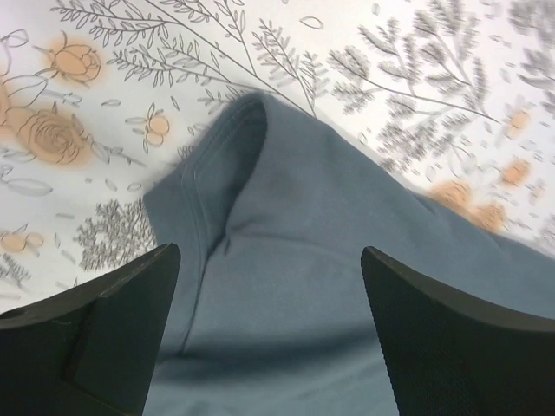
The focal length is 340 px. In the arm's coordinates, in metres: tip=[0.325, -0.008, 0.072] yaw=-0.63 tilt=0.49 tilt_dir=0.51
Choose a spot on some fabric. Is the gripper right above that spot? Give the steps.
Fabric: at (272, 210)
Going straight down, the gripper lands at: (248, 203)
Error right in the picture ≈ 0.014 m
Error up in the picture ≈ -0.005 m
Picture right, in the arm's axes = (cos(yaw), sin(yaw)) = (cos(-0.63), sin(-0.63)) = (0.808, -0.589)
Picture up, in the arm's axes = (-sin(yaw), cos(yaw)) = (0.589, 0.808)
Move = error right × picture right + error up × picture up = 0.014 × (0.808, -0.589) + (-0.005) × (0.589, 0.808) = (0.008, -0.012) m
Target = tip + move = (0.325, -0.008) + (0.008, -0.012) = (0.333, -0.020) m
Distance to move = √(0.008² + (-0.012)²) = 0.014 m
Lined up (within 0.02 m)? 0.014 < 0.02, so yes
